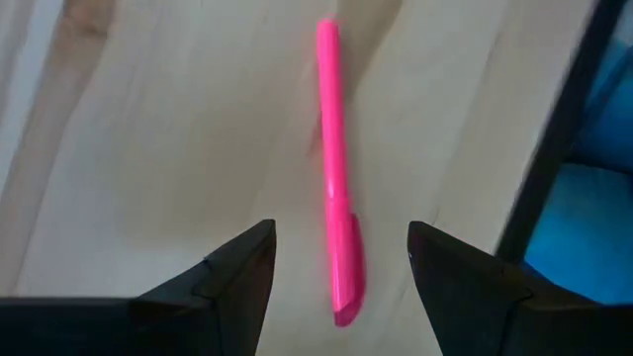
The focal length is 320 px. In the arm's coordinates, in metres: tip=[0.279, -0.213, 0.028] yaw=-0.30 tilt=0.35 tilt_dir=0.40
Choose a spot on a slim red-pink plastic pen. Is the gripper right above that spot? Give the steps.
Slim red-pink plastic pen: at (334, 178)
Spot straight below the gripper: (316, 211)
Offset right in the image ≈ 0.008 m
Offset up in the image ≈ 0.016 m
Image right, in the arm's axes = (cos(yaw), sin(yaw)) = (cos(-0.30), sin(-0.30)) = (0.955, -0.296)
Image up, in the arm's axes = (-sin(yaw), cos(yaw)) = (0.296, 0.955)
Move = offset right · image right + offset up · image up = 0.008 · (0.955, -0.296) + 0.016 · (0.296, 0.955) = (0.012, 0.013) m
New position = tip + move = (0.279, -0.213) + (0.012, 0.013) = (0.291, -0.200) m
Distance to move = √(0.012² + 0.013²) = 0.018 m
Lined up (within 0.02 m)? 0.018 < 0.02, so yes
